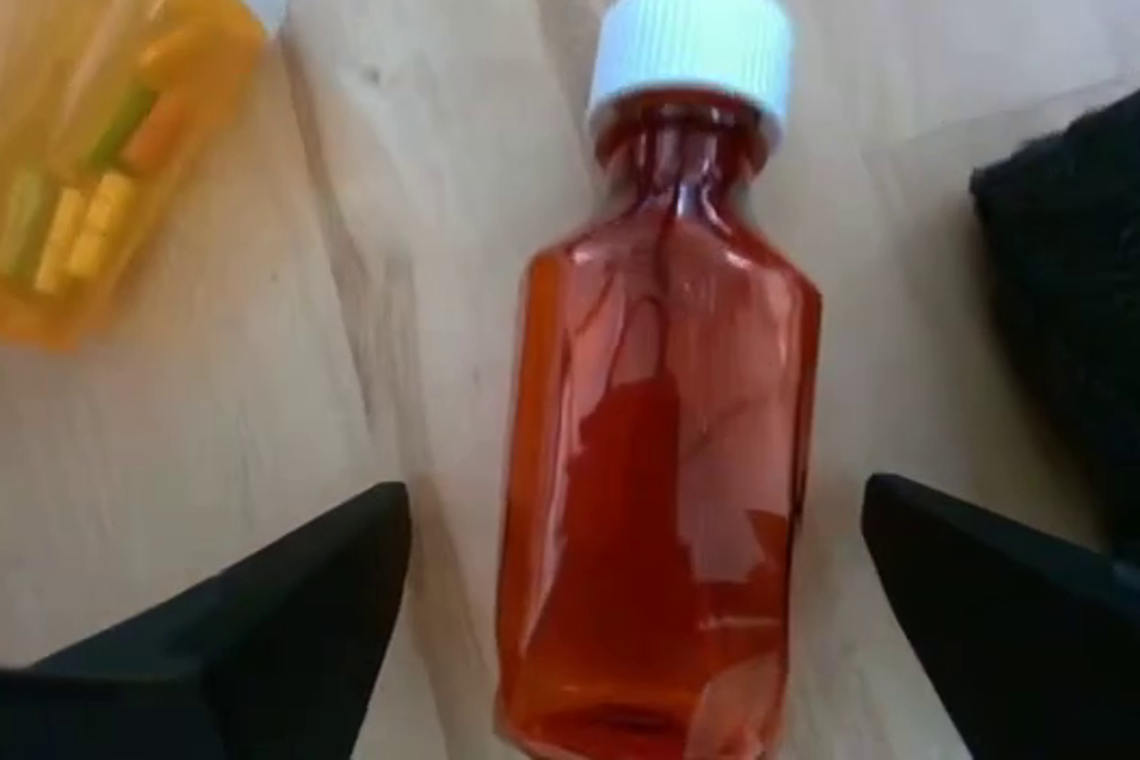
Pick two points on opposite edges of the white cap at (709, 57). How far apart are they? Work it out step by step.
Physical span: about 2.5 cm
Edge pixels: (600, 47), (791, 66)
Span in the image = sqrt((791 - 600)^2 + (66 - 47)^2) = 192 px
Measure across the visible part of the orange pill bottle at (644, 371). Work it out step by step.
Physical span: about 3.6 cm
Edge pixels: (520, 360), (813, 386)
Span in the image = sqrt((813 - 520)^2 + (386 - 360)^2) = 294 px
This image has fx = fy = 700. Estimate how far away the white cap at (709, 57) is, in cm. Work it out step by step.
Depth = focal length * physical span / span in the image = 700 * 2.5 / 192 = 9.1 cm
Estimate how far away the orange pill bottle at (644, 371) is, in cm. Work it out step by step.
Depth = focal length * physical span / span in the image = 700 * 3.6 / 294 = 8.6 cm
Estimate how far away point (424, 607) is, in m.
0.105
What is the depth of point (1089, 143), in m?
0.089
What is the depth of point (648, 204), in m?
0.087
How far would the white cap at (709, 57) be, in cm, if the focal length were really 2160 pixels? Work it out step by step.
Depth = focal length * physical span / span in the image = 2160 * 2.5 / 192 = 28.1 cm
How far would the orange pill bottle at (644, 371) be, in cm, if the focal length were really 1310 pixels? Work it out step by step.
Depth = focal length * physical span / span in the image = 1310 * 3.6 / 294 = 16.0 cm
